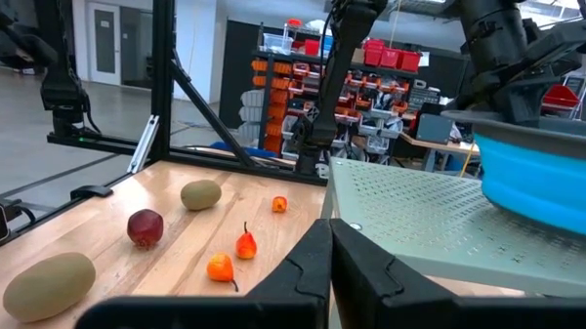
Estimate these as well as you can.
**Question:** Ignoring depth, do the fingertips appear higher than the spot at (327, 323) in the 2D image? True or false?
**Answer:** True.

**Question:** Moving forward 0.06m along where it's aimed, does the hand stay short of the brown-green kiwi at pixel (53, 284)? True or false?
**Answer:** true

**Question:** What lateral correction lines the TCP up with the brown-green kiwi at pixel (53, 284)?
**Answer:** From here, 0.231m left.

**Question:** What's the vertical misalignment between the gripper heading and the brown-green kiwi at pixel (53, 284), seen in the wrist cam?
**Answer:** Looks like 0.135m down.

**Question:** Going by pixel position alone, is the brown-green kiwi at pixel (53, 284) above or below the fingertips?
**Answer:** The brown-green kiwi at pixel (53, 284) appears below the fingertips in the picture.

